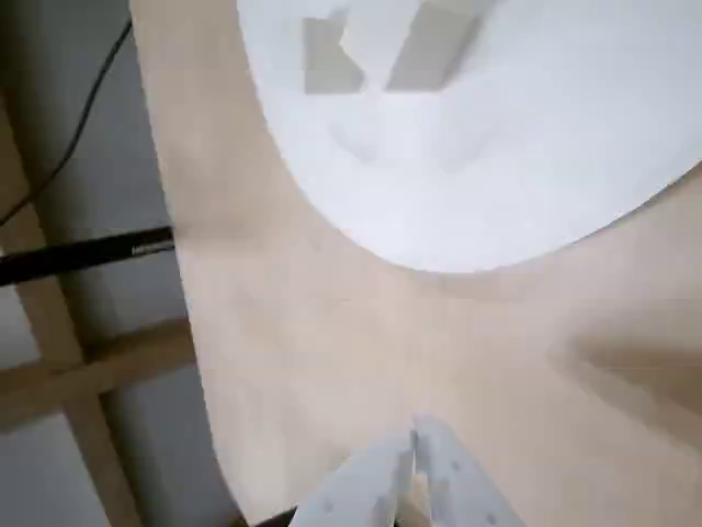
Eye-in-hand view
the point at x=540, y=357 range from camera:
5 in
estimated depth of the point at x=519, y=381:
5 in
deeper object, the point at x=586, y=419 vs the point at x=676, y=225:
the point at x=586, y=419
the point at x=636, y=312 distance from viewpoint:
4 in
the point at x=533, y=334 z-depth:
5 in
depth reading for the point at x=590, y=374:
4 in
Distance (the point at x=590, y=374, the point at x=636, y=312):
1 in
